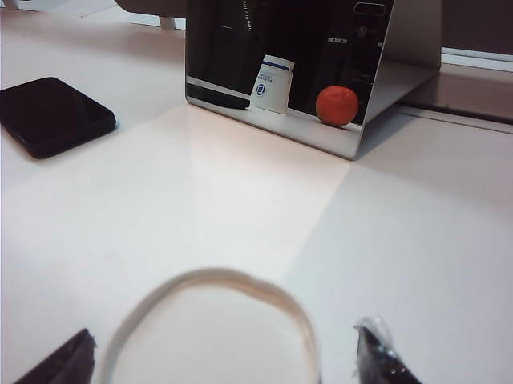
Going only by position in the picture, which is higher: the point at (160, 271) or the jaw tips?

the point at (160, 271)

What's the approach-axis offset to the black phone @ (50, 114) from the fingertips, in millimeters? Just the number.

271

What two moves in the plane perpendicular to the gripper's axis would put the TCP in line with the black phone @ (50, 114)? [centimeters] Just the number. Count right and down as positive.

(-19.9, 3.9)

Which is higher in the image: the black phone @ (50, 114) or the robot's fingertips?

the black phone @ (50, 114)

